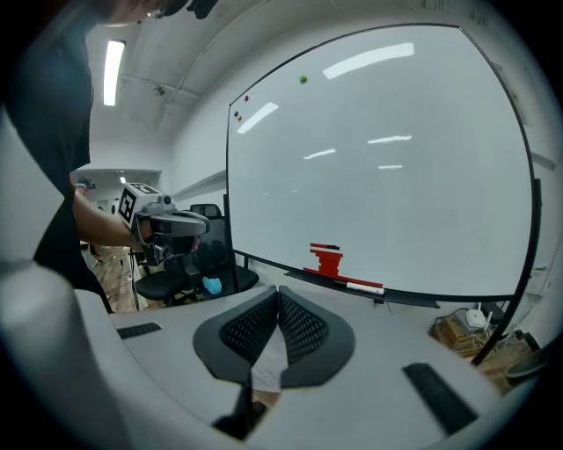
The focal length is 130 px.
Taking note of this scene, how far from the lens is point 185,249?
0.799 ft

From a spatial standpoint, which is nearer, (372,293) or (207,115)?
(372,293)

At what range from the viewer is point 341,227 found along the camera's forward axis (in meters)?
0.362

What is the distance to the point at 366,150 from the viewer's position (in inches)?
11.46

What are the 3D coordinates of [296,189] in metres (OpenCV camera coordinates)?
(0.052, -0.114, 0.437)

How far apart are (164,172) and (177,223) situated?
3.713 metres

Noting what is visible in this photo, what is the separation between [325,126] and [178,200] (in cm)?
333.7

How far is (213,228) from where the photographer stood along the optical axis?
4.608 ft

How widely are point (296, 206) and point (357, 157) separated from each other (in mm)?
238

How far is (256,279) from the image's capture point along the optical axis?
1246 mm

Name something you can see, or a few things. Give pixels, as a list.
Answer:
- sheet [269,368]

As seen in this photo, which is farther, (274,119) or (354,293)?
(274,119)

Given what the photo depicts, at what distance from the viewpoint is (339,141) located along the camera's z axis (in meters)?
0.330

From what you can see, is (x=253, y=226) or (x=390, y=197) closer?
(x=390, y=197)

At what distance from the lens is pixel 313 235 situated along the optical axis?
420 millimetres

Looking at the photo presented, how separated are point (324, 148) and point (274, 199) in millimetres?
246

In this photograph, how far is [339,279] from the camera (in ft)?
1.236

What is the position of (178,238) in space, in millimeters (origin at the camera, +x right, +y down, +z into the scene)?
(-212, 32, 232)
